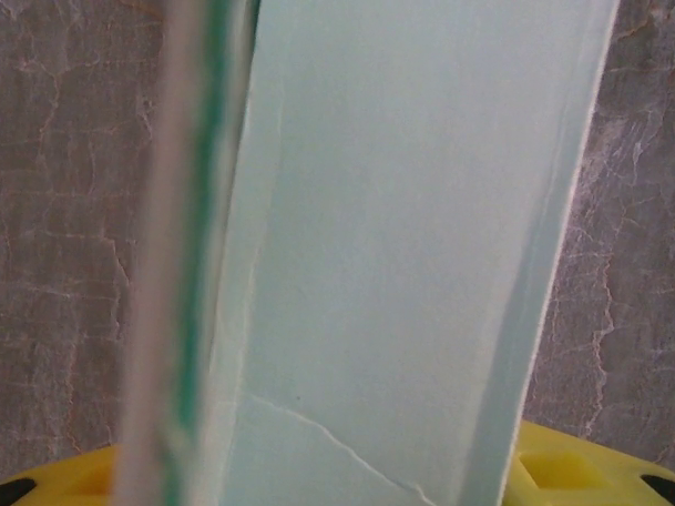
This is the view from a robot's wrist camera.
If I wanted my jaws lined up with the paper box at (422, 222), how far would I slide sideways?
1.1 cm to the right
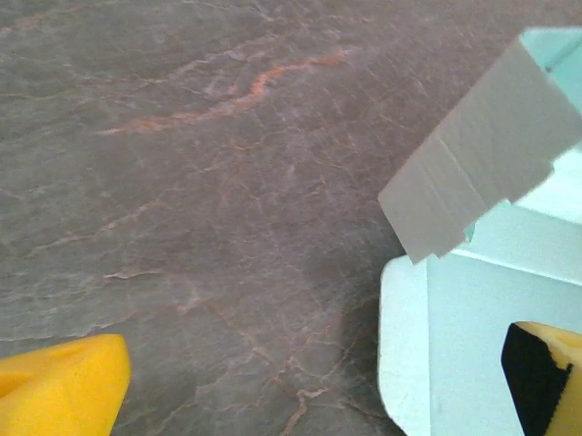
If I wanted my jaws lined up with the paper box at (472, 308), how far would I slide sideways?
8.8 cm to the right
